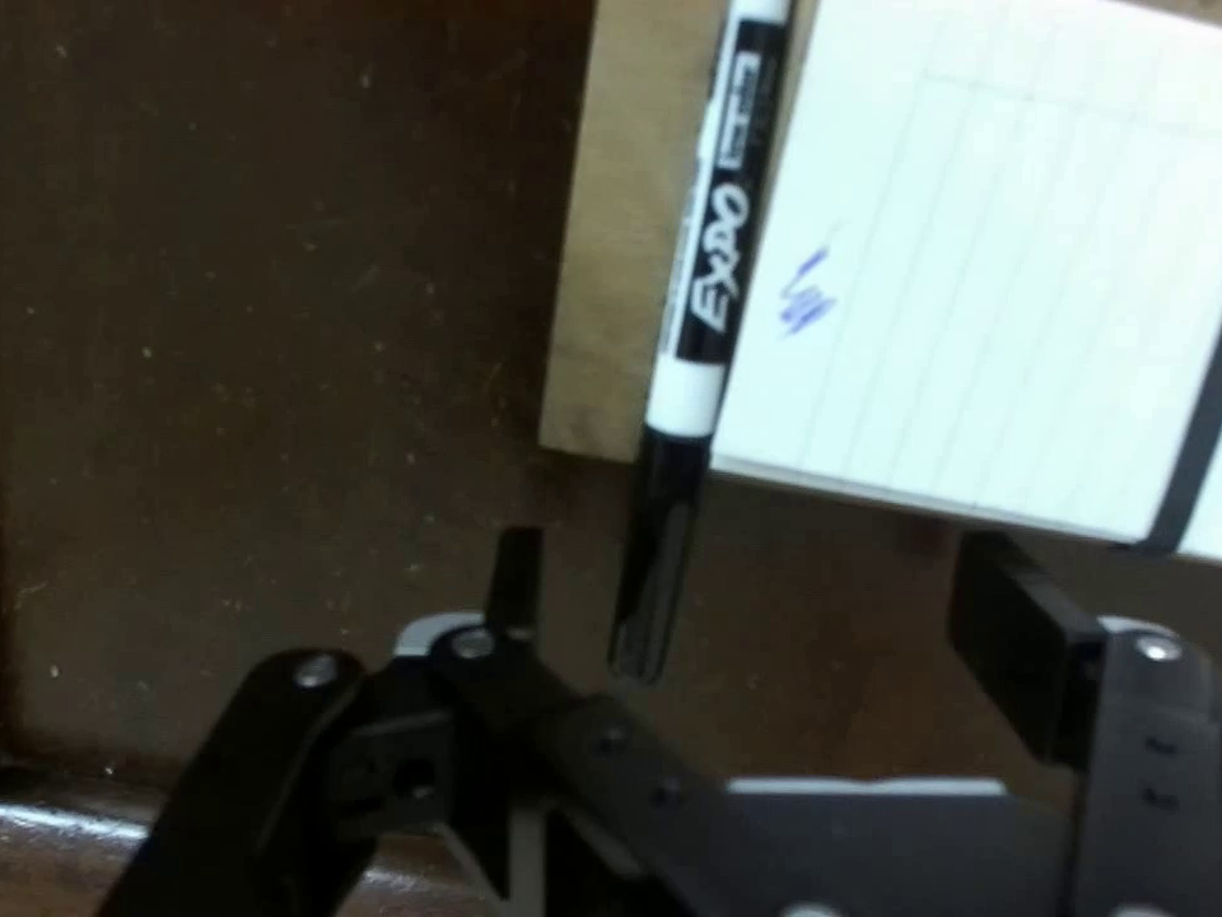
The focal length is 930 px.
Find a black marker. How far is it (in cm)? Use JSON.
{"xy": [738, 119], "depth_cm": 13.1}
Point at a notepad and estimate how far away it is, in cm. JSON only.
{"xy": [1032, 142], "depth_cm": 12.8}
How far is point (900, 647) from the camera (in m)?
0.185
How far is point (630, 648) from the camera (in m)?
0.162
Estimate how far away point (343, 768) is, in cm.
11.0
